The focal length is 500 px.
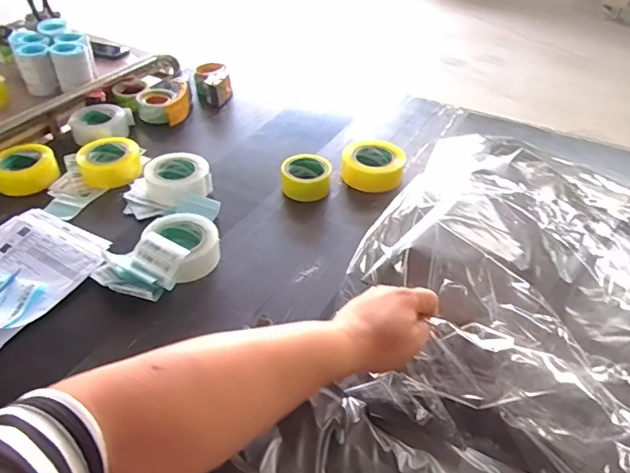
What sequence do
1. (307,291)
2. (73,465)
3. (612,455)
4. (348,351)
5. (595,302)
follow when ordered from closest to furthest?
(73,465) < (348,351) < (612,455) < (595,302) < (307,291)

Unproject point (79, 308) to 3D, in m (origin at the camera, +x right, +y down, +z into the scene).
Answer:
(-0.334, 0.102, 0.679)

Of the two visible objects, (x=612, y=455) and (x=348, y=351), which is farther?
(x=612, y=455)

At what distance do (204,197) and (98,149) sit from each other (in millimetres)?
212

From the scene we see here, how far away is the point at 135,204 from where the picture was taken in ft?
2.748

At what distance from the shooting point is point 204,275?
30.21 inches

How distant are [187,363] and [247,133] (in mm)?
811

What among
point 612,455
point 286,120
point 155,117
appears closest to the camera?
point 612,455

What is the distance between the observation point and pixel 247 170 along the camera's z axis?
3.227 feet

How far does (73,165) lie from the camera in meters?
0.878

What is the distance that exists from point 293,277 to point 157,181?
0.304 metres

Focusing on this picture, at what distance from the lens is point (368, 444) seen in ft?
1.441

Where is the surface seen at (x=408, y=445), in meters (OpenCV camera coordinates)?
(0.085, 0.192, 0.457)

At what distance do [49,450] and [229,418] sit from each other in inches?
4.76

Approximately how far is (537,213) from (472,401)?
21.4cm

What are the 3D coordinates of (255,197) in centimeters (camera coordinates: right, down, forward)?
(-11.4, -7.1, 91.6)

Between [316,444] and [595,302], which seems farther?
[595,302]

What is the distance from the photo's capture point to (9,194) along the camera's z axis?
2.604 ft

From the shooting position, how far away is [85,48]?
3.107 feet

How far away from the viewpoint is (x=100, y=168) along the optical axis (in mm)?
839

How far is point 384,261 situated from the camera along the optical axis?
647 mm

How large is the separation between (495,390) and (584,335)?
127mm
